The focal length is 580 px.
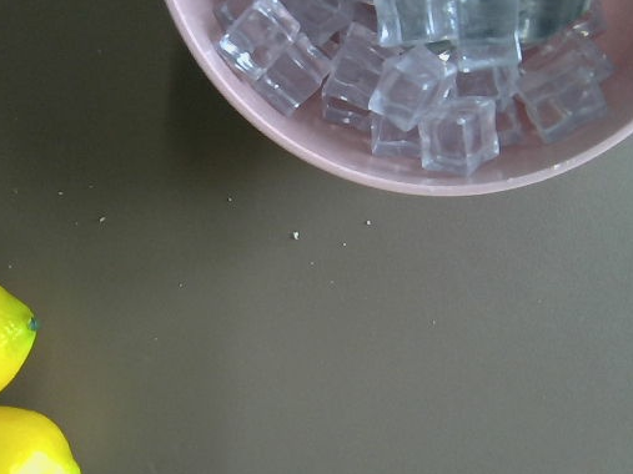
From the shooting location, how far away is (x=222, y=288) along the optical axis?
29.8 centimetres

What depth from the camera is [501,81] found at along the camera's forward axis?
0.216m

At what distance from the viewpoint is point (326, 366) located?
30.5 cm

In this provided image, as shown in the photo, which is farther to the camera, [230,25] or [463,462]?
[463,462]

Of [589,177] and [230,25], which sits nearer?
[230,25]

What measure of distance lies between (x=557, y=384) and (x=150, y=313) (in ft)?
0.711

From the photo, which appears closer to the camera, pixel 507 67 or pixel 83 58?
pixel 507 67

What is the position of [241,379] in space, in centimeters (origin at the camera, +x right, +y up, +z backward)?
(-4.0, -7.5, -30.4)

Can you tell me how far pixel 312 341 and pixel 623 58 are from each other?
189mm

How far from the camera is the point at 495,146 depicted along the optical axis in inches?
8.70

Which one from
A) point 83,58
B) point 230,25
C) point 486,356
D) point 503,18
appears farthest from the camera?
point 486,356

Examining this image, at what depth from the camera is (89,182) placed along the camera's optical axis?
289 millimetres

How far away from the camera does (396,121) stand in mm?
219

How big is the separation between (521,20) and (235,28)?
104mm

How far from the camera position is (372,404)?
0.308 metres

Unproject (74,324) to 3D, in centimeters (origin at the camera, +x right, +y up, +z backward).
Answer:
(-12.7, -4.6, -29.7)

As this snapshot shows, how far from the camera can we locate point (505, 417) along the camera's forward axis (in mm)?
312

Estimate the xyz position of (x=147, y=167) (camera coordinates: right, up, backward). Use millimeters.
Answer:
(-86, 35, -290)

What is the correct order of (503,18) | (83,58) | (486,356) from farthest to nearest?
(486,356)
(83,58)
(503,18)

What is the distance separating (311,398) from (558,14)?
0.212m

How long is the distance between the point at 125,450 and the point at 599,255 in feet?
0.883

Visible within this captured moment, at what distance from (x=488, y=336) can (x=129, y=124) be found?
0.215m

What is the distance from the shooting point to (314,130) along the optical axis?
23.8 centimetres
